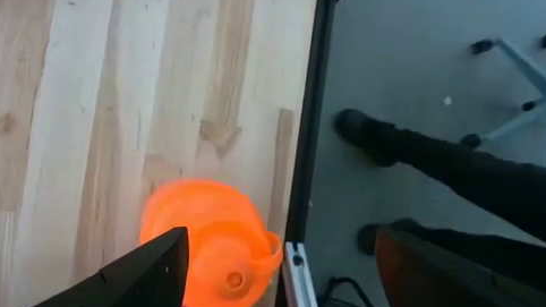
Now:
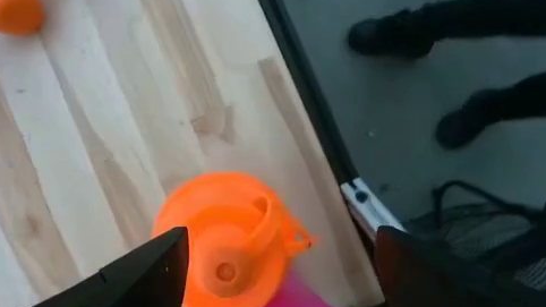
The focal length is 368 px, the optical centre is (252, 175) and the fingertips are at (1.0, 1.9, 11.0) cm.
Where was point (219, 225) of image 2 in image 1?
[230, 238]
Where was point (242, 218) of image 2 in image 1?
[252, 240]
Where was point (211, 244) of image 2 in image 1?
[222, 252]
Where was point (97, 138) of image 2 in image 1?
[114, 85]
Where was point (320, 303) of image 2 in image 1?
out of view
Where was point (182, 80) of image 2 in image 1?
[214, 85]
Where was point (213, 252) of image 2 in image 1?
[227, 260]
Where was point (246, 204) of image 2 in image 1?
[256, 230]
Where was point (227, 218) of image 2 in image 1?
[238, 235]
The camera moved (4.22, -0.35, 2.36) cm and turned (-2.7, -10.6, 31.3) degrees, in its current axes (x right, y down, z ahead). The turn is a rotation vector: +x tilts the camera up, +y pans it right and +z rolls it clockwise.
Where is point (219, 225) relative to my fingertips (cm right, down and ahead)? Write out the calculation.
Same point in image 1: (230, 238)
Lens distortion: small
With the camera's turn undone = (230, 238) rotated by (2.7, 10.6, -31.3) degrees = (327, 206)
Shift in x = 327 − 219 = 108 px
Pixels from centre = 327 − 252 = 75 px
Depth = (focal length × move right − pixels from centre × move ahead) / shift = (368 × 4.22 − 75 × 2.36) / 108 = (1552.96 − 177) / 108 = 1375.96 / 108 = 12.7 cm
Right of the camera = (x − centre x) × depth / focal length = (219 − 252) × 12.7 / 368 = -1.1 cm
Down from the camera = (y − centre y) × depth / focal length = (225 − 175) × 12.7 / 368 = 1.7 cm
Offset = (right, down, depth) − fingertips = (-1.1, 1.7, 12.7) − (1.0, 1.9, 11.0) = (-2.1, -0.2, 1.7) cm
Between the fingers? no
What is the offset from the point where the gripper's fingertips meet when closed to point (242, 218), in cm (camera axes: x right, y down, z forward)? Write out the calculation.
Same point in image 1: (252, 240)
Lens distortion: small
With the camera's turn undone = (252, 240) rotated by (2.7, 10.6, -31.3) degrees = (347, 196)
Shift in x = 347 − 242 = 105 px
Pixels from centre = 347 − 252 = 95 px
Depth = (focal length × move right − pixels from centre × move ahead) / shift = (368 × 4.22 − 95 × 2.36) / 105 = (1552.96 − 224.2) / 105 = 1328.76 / 105 = 12.7 cm
Right of the camera = (x − centre x) × depth / focal length = (242 − 252) × 12.7 / 368 = -0.3 cm
Down from the camera = (y − centre y) × depth / focal length = (218 − 175) × 12.7 / 368 = 1.5 cm
Offset = (right, down, depth) − fingertips = (-0.3, 1.5, 12.7) − (1.0, 1.9, 11.0) = (-1.3, -0.4, 1.7) cm
Between the fingers? no
